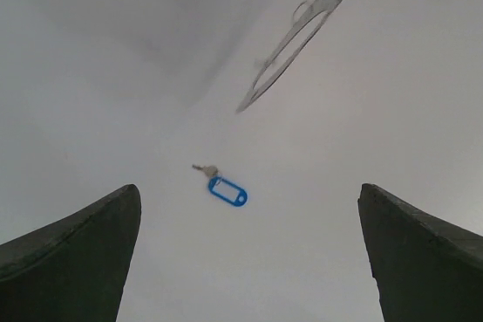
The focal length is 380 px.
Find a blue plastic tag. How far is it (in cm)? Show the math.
Position in the image: (221, 187)
Edge pixels: (209, 181), (246, 201)
Apparent size = √((246 − 209)² + (201 − 181)²) = 42 px
True size ≈ 4.9 cm
Depth = focal length × true size ÷ apparent size = 380 × 4.9 ÷ 42 = 44.3 cm
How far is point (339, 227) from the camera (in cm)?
40.7
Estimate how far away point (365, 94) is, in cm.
42.1
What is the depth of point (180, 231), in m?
0.44
